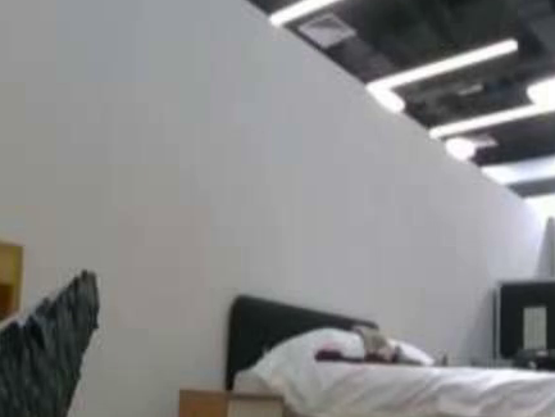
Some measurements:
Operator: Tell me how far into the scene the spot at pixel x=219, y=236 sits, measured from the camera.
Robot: The camera is 10.9 feet from the spot at pixel x=219, y=236.
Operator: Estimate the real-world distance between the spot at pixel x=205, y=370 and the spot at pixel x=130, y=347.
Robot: Looks like 1.5 feet.
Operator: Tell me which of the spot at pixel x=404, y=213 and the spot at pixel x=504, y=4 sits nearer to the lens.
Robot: The spot at pixel x=404, y=213 is closest.
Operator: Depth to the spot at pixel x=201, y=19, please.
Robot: The camera is 11.2 feet from the spot at pixel x=201, y=19.
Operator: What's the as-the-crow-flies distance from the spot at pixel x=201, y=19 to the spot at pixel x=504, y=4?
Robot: Roughly 14.0 feet in a straight line.
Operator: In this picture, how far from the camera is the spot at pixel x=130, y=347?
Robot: Around 9.4 feet.
